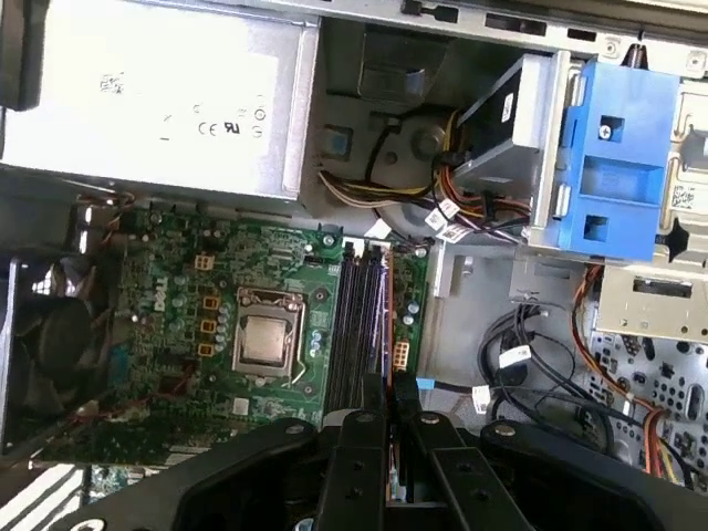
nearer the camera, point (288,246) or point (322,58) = point (322,58)
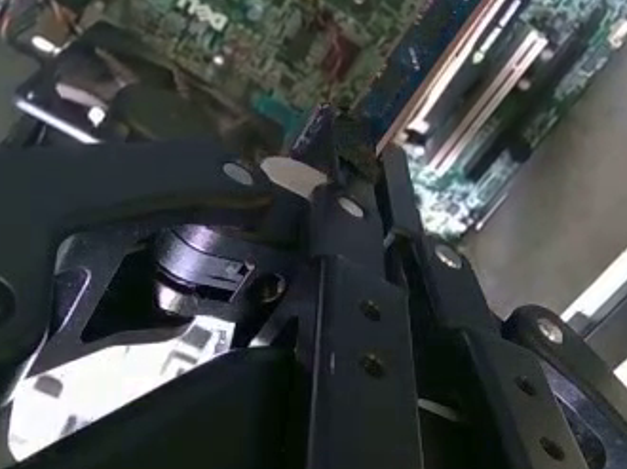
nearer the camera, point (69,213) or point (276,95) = point (69,213)
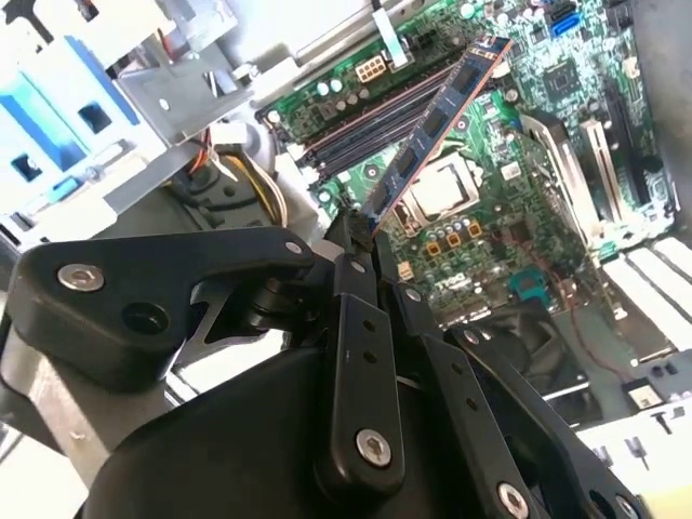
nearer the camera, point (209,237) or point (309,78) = point (209,237)
